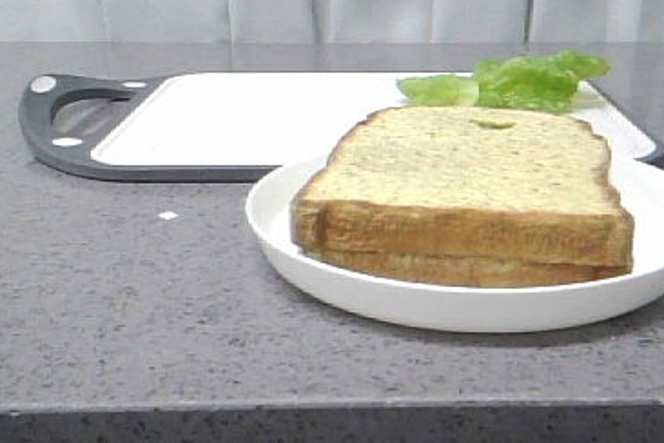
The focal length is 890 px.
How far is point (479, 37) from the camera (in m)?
0.845
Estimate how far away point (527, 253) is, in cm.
29.6
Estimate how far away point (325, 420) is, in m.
0.263
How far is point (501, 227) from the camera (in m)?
0.295
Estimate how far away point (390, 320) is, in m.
0.294
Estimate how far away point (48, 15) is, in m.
0.852
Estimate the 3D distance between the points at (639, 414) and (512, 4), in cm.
64.8
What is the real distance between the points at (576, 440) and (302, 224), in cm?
11.6
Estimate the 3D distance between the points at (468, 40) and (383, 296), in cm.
61.3
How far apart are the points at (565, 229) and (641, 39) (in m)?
0.640
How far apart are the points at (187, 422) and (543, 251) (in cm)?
12.6
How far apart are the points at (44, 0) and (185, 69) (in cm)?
14.9
